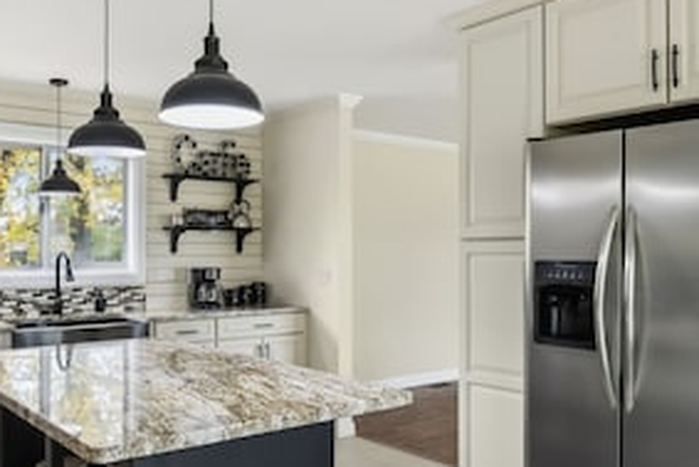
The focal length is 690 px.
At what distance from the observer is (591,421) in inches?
102

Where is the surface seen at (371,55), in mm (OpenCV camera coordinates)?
(104, -1001, 3989)

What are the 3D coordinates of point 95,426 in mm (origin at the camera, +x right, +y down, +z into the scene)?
(-603, 454, 1566)

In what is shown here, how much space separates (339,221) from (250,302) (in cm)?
104

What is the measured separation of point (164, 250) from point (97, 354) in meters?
2.45

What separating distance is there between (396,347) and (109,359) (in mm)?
4501

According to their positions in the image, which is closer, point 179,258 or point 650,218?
point 650,218

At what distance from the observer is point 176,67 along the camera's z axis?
160 inches

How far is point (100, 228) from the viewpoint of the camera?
4749 millimetres

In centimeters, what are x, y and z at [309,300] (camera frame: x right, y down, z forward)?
(-32, 50, 517)

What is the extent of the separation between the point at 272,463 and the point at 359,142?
16.2ft

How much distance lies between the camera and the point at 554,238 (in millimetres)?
2720

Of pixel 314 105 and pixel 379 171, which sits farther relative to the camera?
pixel 379 171

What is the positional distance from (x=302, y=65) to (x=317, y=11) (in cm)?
90

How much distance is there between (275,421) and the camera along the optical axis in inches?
66.2

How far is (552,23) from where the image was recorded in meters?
3.01

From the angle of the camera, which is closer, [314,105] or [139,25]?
[139,25]

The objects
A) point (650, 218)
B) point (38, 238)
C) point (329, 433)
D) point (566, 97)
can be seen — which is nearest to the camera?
point (329, 433)

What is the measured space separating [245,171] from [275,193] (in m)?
0.29

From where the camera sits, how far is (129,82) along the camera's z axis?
14.5 feet

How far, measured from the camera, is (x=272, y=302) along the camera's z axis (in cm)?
549

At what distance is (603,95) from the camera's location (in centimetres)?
285

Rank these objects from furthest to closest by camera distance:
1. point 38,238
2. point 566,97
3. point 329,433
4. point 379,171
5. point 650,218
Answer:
point 379,171 > point 38,238 > point 566,97 > point 650,218 > point 329,433
